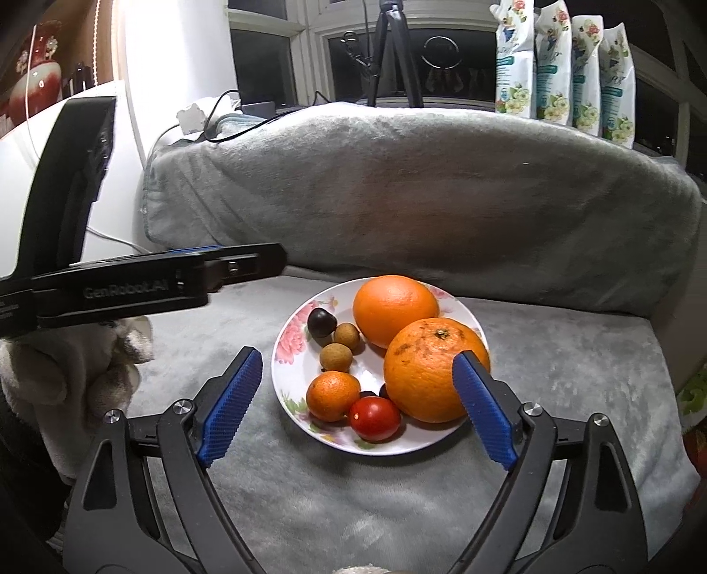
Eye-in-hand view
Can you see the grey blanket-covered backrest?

Yes

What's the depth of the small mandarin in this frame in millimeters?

163

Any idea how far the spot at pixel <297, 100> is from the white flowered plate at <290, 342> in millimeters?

979

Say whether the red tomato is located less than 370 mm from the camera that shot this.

Yes

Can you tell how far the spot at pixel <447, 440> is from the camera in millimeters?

168

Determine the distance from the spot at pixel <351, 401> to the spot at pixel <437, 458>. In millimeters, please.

79

